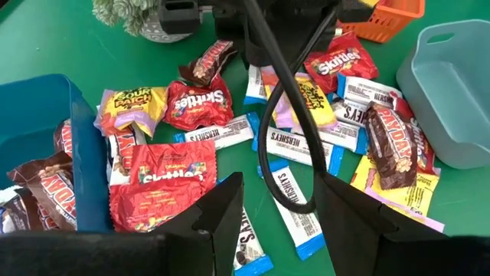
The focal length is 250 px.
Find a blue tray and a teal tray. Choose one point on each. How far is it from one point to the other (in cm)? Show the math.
Blue tray: at (43, 99), depth ≈ 23.8 cm
Teal tray: at (442, 73), depth ≈ 31.1 cm
Gap across the image ≈ 44.8 cm
Depth gap = 31.1 - 23.8 = 7.3 cm
Total distance = sqrt(gap across the image^2 + depth gap^2) = sqrt(44.8^2 + 7.3^2) = 45.4 cm
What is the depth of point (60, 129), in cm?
24.5
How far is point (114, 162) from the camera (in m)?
0.236
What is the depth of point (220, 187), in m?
0.087
